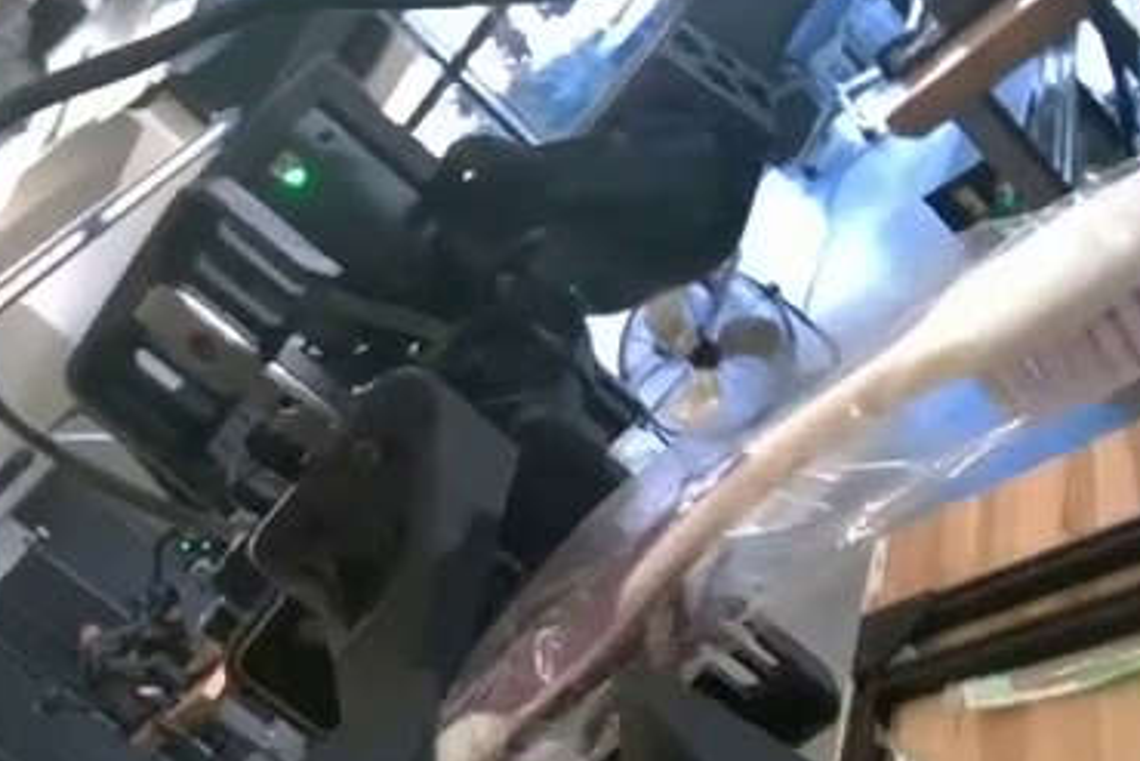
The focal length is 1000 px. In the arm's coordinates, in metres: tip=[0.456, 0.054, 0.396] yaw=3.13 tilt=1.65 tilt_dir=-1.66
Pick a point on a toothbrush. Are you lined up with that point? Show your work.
Toothbrush: at (1113, 284)
Spot straight below the gripper: below the image
Error right in the image ≈ 0.069 m
Error up in the image ≈ -0.004 m
Image right, in the arm's axes = (cos(yaw), sin(yaw)) = (cos(3.13), sin(3.13)) = (-1.000, 0.012)
Image up, in the arm's axes = (-sin(yaw), cos(yaw)) = (-0.012, -1.000)
Move = error right · image right + error up · image up = 0.069 · (-1.000, 0.012) + (-0.004) · (-0.012, -1.000) = (-0.069, 0.005) m
Target = tip + move = (0.456, 0.054) + (-0.069, 0.005) = (0.387, 0.059) m
Length of the move = √((-0.069)² + 0.005²) = 0.069 m
Lined up (within 0.02 m)? 0.069 ≥ 0.02, so no
